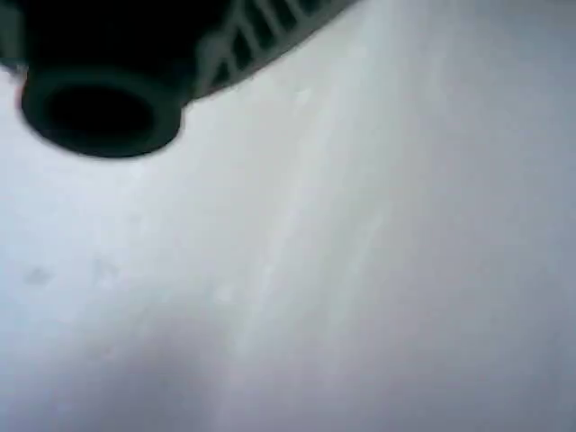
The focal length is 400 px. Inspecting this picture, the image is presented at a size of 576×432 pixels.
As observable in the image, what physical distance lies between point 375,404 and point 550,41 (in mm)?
204

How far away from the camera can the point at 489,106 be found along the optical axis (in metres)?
0.191

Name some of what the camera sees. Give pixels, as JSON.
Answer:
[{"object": "black sleeve", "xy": [99, 112]}]

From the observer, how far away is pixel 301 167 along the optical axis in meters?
0.197

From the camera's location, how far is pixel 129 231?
0.204m

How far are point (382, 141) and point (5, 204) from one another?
0.187 meters

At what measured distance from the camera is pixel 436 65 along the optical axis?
18.6 centimetres

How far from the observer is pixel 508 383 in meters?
0.227

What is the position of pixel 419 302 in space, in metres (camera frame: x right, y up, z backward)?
(0.065, -0.046, -0.215)

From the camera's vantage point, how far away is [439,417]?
23.2 centimetres

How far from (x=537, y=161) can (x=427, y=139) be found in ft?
0.180

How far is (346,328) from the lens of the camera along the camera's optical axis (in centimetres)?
21.8

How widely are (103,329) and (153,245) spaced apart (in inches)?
2.20

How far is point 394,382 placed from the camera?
0.744 ft

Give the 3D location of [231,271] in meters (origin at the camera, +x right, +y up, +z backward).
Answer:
(-0.034, -0.028, -0.210)
